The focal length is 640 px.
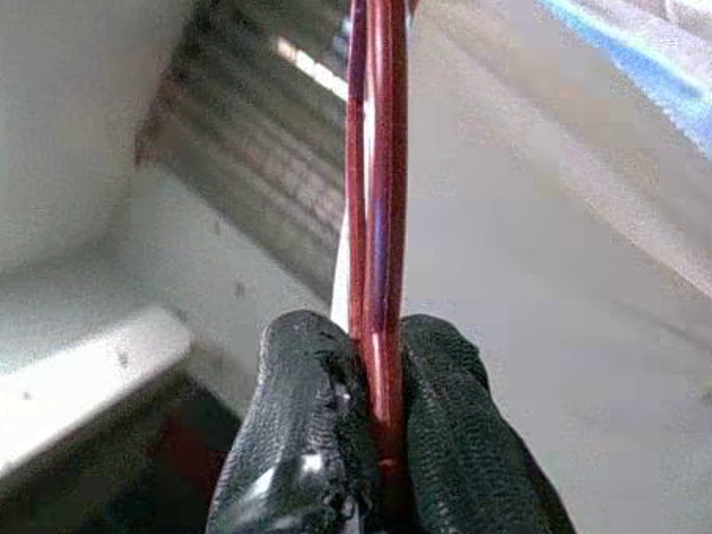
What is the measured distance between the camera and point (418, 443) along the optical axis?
0.068 metres

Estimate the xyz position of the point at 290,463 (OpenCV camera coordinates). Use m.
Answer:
(-0.006, 0.019, 0.061)

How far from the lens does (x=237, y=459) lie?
2.68 inches

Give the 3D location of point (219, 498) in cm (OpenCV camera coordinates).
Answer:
(-1.4, 2.4, 6.5)

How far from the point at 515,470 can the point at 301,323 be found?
0.032 metres

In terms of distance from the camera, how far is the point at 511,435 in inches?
2.78

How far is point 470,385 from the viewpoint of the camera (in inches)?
2.96

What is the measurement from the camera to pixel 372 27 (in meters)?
0.084

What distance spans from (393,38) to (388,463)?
0.174 feet

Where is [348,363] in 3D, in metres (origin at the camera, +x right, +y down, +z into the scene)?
(-0.001, 0.011, 0.075)

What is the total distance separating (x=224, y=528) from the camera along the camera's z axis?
0.060m

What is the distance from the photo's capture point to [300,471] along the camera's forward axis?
0.198ft

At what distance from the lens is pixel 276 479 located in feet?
0.199

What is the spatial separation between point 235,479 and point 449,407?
0.024 metres

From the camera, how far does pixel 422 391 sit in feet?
0.239
